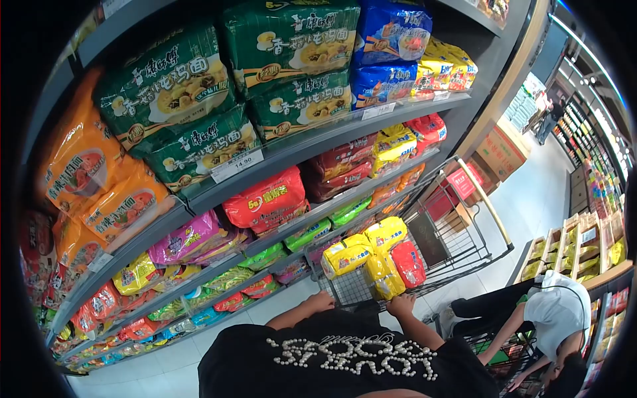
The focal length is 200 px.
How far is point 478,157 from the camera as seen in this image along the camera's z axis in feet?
4.66

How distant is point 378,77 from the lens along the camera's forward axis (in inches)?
12.72

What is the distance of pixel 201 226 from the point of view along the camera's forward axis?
1.189ft

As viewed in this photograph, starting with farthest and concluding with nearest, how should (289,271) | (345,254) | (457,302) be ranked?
(457,302) → (289,271) → (345,254)

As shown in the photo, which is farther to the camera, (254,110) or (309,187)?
(309,187)

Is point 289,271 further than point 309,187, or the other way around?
point 289,271

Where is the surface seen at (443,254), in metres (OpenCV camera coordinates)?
(0.581, 0.209, 0.902)

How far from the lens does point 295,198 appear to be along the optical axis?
477mm

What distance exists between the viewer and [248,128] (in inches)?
11.47

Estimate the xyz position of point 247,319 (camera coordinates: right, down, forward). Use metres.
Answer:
(-0.627, 0.814, 1.325)

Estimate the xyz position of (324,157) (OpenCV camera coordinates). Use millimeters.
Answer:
(-12, -146, 513)

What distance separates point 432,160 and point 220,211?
3.530 feet

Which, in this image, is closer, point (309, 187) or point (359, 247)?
point (309, 187)

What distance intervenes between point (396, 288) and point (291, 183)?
0.72 meters

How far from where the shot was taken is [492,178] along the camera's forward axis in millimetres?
1414

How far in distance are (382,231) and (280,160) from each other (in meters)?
0.78

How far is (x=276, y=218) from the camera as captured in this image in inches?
22.63

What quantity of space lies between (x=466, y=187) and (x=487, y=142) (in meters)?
0.43

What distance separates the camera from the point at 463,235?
0.79 meters

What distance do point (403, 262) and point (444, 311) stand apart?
975mm

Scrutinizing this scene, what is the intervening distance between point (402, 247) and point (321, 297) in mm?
539

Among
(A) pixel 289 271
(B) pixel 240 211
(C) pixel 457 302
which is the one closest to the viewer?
(B) pixel 240 211

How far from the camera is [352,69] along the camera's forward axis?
0.30 metres
